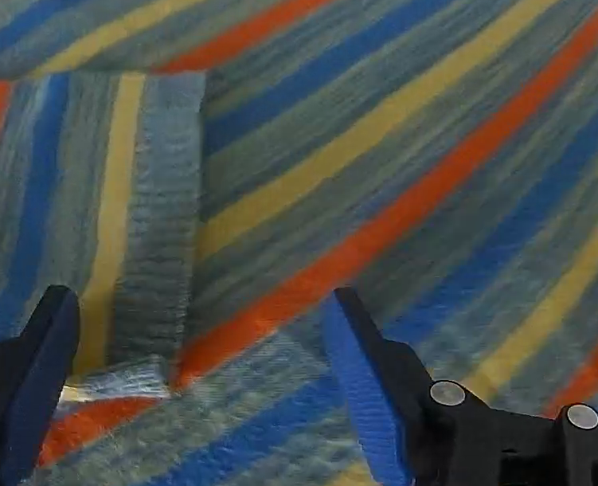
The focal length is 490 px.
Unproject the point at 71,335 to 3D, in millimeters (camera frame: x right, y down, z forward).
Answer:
(-50, 22, 101)

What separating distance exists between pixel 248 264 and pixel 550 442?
0.097 metres

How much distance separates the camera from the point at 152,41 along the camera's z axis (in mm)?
161

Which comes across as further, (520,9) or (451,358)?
(520,9)

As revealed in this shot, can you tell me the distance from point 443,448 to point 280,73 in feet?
0.434

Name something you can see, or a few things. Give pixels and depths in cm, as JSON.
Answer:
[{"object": "striped sweater", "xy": [404, 86], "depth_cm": 16.8}]

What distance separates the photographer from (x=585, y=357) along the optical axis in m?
0.149

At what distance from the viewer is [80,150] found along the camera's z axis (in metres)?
0.145

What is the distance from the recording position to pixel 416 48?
174 mm

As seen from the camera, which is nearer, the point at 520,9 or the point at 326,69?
the point at 326,69

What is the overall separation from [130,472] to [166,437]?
15mm

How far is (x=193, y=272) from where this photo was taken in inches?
5.55

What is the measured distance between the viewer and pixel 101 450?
0.405ft

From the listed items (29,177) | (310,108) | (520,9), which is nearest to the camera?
(29,177)

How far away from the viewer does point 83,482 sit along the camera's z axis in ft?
0.394

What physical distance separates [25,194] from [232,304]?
0.244 ft

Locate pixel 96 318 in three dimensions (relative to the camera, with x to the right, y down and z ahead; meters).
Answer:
(-0.056, 0.023, 0.130)

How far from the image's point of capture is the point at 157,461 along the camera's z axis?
0.411ft
